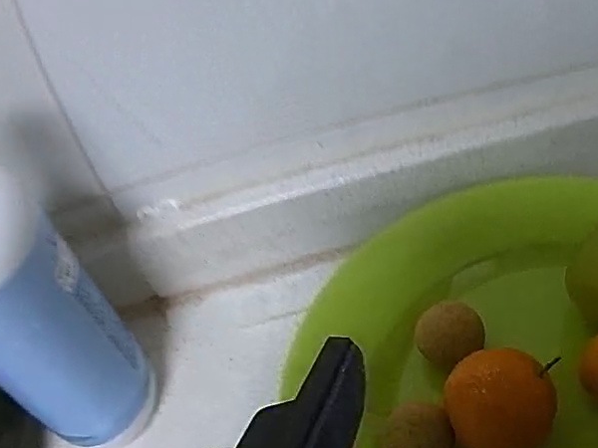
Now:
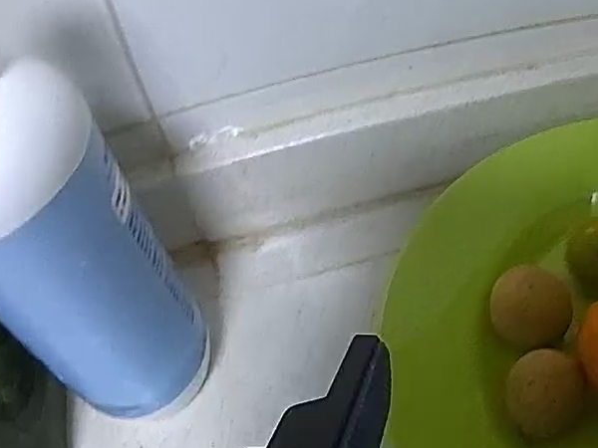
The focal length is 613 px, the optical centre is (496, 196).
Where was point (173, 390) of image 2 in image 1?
[119, 426]
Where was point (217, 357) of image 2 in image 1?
[163, 397]
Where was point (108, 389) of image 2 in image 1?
[69, 423]
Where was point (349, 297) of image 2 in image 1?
[275, 346]
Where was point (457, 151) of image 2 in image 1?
[370, 216]
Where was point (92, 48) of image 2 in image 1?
[47, 138]
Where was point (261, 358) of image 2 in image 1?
[198, 399]
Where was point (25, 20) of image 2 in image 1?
out of view
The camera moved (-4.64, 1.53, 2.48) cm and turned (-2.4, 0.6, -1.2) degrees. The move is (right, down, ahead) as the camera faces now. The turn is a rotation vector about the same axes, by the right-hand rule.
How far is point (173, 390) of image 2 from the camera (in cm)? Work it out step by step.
Match in image 1: (119, 426)
Lens distortion: too large to triangulate
Depth by eye: about 18.2 cm
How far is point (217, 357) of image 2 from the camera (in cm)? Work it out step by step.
Match in image 1: (163, 397)
Lens distortion: too large to triangulate
Depth by eye: about 21.2 cm
